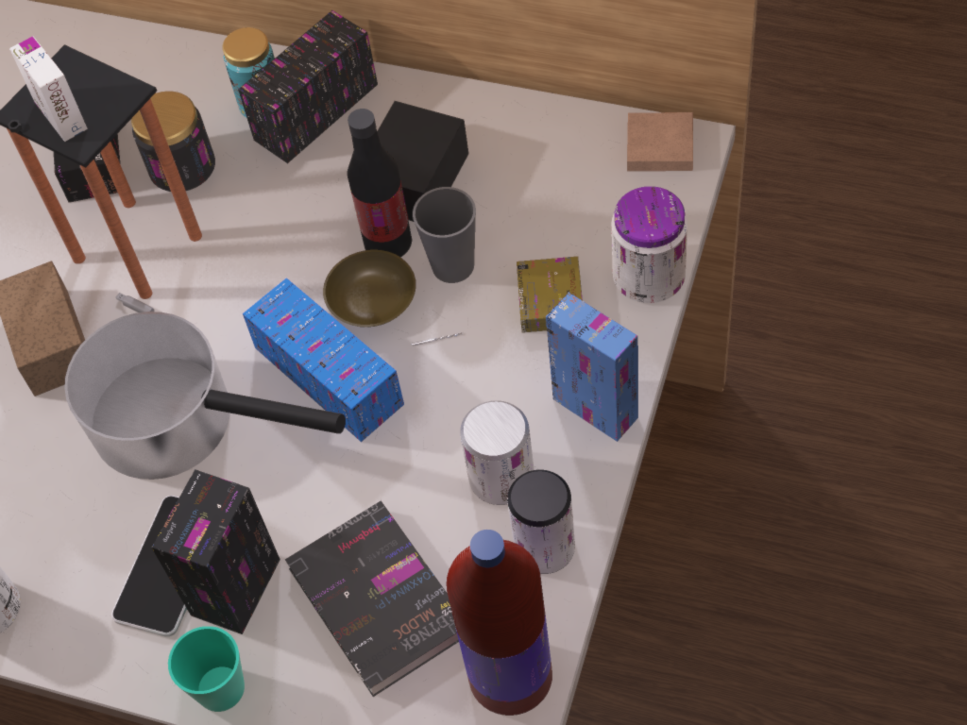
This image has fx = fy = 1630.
<question>Would you say the surface at x=554, y=6 lies more than 4 meters from where the camera is?</question>
<answer>No.</answer>
<question>Would you say the surface at x=143, y=556 lies more than 0.83 meters from where the camera is?</question>
<answer>Yes.</answer>
<question>Would you say the bottle at x=500, y=623 lies more than 3 meters from where the camera is?</question>
<answer>No.</answer>
<question>Would you say the surface at x=666, y=138 lies more than 4 meters from where the camera is?</question>
<answer>No.</answer>
<question>Would you say the can at x=496, y=448 lies more than 0.7 meters from where the camera is?</question>
<answer>Yes.</answer>
